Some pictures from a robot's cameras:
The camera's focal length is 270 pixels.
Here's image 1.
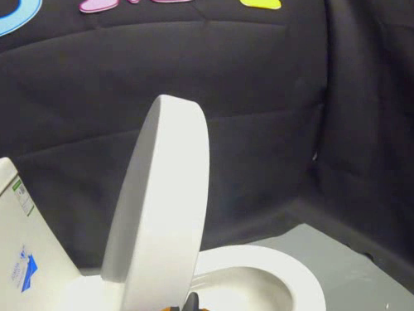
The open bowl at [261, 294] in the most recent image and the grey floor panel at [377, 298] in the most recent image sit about 26 in from each other.
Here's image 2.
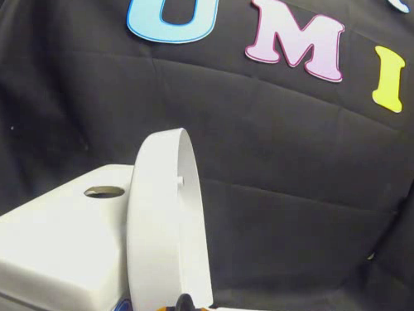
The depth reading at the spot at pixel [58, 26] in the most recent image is 29 in.
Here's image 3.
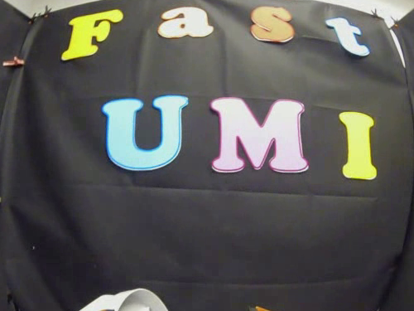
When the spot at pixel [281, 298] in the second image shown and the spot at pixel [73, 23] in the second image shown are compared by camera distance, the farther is the spot at pixel [281, 298] in the second image shown.
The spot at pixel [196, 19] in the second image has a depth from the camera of 31 in.
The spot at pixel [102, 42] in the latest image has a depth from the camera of 41 in.
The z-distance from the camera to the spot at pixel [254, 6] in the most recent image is 42 in.
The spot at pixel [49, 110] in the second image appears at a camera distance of 31 in.
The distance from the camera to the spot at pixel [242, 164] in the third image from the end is 40 in.
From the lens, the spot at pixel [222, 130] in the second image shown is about 33 in away.
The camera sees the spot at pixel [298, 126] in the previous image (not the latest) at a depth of 34 in.
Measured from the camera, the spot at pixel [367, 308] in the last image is 34 in away.
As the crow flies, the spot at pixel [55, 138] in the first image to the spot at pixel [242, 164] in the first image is 27 in.
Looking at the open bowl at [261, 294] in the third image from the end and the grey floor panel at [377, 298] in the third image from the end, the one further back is the grey floor panel.
